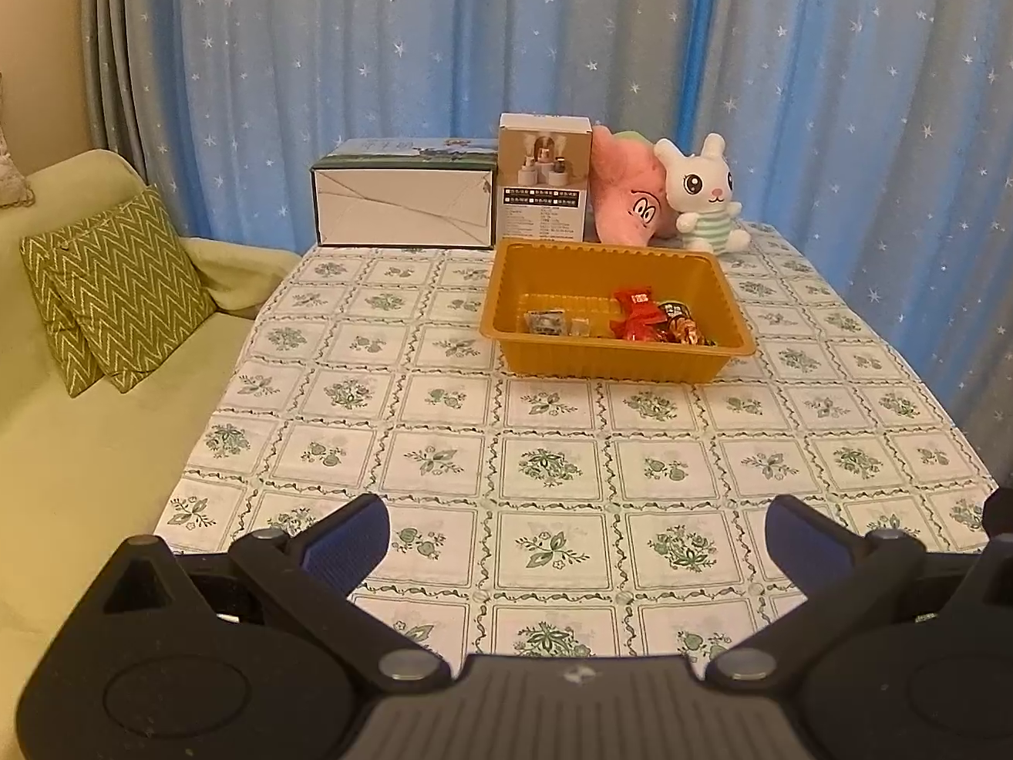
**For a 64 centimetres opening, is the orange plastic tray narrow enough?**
yes

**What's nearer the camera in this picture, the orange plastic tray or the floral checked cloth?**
floral checked cloth

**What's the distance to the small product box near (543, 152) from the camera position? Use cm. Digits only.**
78.9

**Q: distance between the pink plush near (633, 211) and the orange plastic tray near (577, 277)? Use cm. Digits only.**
18.5

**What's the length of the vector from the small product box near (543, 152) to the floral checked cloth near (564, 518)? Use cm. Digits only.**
54.4

